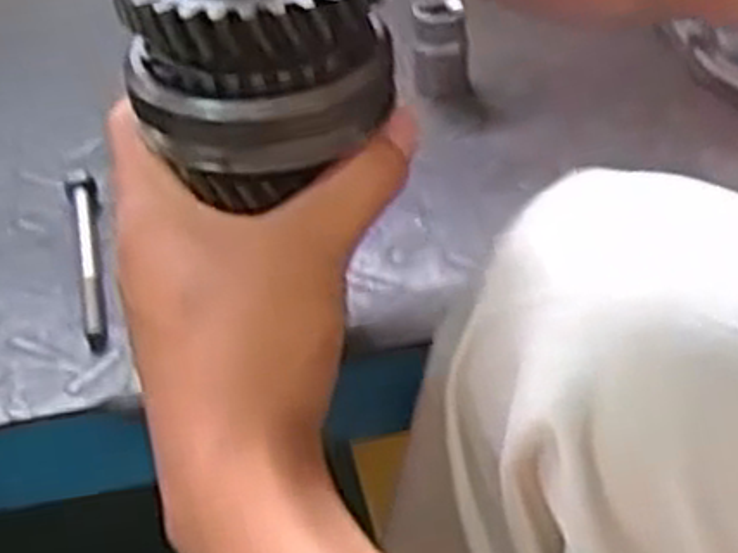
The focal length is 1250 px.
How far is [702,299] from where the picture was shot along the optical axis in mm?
315

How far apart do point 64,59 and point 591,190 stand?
351 millimetres

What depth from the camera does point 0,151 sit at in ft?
1.80

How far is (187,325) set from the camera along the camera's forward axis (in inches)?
14.06

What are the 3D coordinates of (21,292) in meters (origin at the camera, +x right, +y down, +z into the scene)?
(-0.128, 0.006, 0.467)

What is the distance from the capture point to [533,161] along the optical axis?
50.7cm

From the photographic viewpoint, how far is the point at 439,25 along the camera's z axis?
1.777 ft

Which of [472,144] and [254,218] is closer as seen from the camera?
[254,218]

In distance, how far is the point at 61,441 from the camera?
41.5 cm

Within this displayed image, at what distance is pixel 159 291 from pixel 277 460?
69 millimetres

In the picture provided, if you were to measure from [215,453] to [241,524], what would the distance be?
0.077 feet

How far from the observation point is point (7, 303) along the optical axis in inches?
18.21

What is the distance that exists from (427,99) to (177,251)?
0.21 metres

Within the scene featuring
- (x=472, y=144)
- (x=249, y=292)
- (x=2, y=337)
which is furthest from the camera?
(x=472, y=144)

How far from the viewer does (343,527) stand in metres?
0.32

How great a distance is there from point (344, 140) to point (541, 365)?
92mm

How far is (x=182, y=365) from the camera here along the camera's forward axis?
0.35 metres

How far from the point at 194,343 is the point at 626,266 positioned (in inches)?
4.78

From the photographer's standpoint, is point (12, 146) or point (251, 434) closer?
point (251, 434)

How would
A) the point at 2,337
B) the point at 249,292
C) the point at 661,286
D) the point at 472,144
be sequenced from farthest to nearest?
the point at 472,144 → the point at 2,337 → the point at 249,292 → the point at 661,286

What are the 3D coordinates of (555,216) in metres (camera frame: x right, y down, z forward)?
(0.051, -0.016, 0.338)

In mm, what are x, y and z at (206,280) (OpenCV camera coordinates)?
(-46, 1, 359)

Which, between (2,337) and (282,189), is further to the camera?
(2,337)
